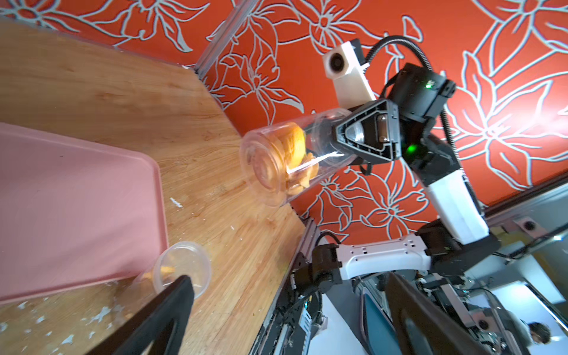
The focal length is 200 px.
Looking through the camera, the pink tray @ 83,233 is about twenty-eight centimetres away.
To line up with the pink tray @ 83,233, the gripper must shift left.
